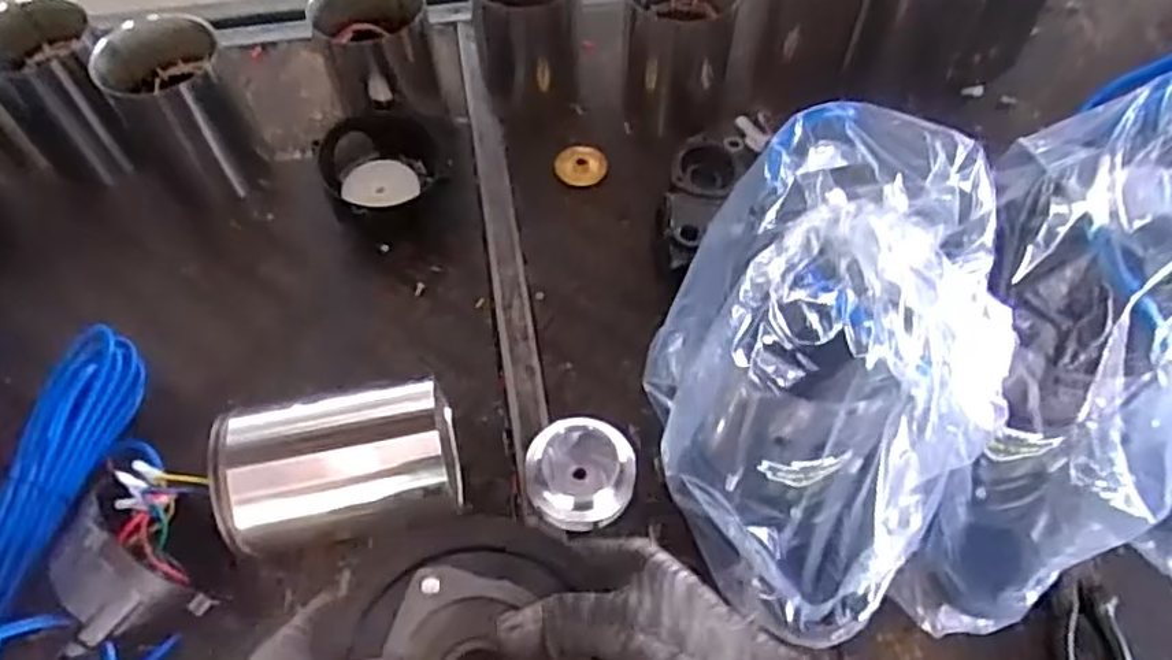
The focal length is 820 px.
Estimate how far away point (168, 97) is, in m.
0.83
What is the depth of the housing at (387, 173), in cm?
89.4
